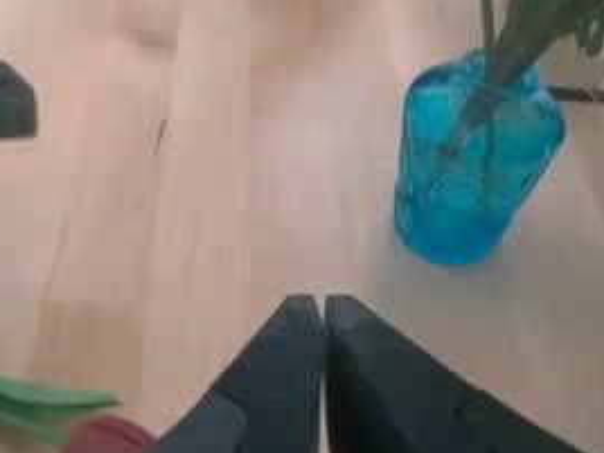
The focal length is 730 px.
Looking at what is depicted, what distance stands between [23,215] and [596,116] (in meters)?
0.336

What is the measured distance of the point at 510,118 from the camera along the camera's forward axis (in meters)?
0.313

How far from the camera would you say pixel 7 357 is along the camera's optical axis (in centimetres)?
30.0

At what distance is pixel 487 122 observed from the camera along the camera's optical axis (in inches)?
12.36

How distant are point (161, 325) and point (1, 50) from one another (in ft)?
0.766

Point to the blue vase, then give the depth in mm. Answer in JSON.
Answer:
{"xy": [476, 163], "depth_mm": 321}

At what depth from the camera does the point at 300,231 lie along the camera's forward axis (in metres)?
0.367

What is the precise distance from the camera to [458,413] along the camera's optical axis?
72 millimetres

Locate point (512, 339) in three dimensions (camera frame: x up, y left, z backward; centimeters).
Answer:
(-5.0, -9.3, -33.6)

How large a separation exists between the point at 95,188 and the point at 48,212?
28 mm

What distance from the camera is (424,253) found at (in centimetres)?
36.2

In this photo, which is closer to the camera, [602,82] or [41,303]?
[41,303]

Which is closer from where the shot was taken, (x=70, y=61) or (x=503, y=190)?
(x=503, y=190)

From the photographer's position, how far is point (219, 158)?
1.298 ft

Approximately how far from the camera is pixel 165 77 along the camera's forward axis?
17.28 inches

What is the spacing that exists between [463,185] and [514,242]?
0.207 ft

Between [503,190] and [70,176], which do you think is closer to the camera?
[503,190]

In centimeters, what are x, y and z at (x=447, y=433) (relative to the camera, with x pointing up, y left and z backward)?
(-1.9, -1.3, -6.8)
